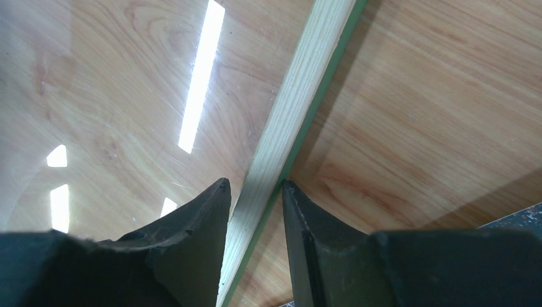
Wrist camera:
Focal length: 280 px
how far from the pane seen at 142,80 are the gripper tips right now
My estimate: 10.3 centimeters.
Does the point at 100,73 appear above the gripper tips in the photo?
Yes.
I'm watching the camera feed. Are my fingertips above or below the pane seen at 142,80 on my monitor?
In the picture, the fingertips are below the pane seen at 142,80.
